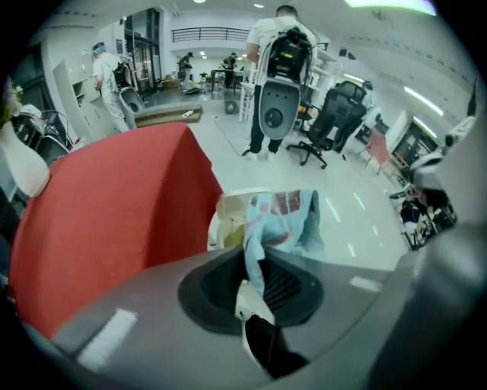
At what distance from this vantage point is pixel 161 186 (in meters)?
0.101

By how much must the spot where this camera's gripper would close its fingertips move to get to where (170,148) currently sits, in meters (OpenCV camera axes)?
(-0.109, -0.111, 0.028)

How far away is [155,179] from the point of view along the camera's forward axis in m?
0.104

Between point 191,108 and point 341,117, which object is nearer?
point 341,117

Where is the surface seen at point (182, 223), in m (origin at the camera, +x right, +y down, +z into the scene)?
(-0.079, 0.042, 0.135)

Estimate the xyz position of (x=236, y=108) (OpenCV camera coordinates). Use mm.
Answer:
(-174, -1908, 2354)

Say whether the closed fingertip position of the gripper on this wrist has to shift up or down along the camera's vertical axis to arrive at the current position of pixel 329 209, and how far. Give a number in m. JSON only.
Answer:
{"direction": "down", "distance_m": 0.164}

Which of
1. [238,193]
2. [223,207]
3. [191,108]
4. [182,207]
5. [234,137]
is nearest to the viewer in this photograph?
[182,207]

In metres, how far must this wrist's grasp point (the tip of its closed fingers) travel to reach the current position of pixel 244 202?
0.253

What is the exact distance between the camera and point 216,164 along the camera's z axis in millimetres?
1300

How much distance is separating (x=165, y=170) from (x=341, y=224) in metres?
1.513

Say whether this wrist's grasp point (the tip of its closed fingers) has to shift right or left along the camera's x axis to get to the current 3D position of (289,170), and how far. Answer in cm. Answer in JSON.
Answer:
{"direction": "right", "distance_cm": 57.3}

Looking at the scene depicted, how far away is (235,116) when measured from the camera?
2.306 metres

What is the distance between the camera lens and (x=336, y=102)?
78.0cm

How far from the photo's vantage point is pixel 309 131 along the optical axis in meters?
1.223

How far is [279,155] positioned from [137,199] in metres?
1.664

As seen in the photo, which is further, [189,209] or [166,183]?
[189,209]

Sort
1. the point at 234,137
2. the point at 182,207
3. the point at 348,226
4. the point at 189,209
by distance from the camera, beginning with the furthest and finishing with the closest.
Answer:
the point at 234,137 > the point at 348,226 > the point at 189,209 > the point at 182,207

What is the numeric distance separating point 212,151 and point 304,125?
1.313 meters

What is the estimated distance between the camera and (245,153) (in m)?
1.413

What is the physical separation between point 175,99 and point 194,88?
3.032 feet

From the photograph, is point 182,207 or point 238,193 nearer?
point 182,207

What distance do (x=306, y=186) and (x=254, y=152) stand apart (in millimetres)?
736

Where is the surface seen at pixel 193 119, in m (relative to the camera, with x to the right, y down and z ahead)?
(-0.967, -1.369, 1.910)

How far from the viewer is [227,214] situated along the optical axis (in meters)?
0.426

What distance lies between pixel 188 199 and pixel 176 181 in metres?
0.043

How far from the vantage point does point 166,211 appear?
0.335 feet
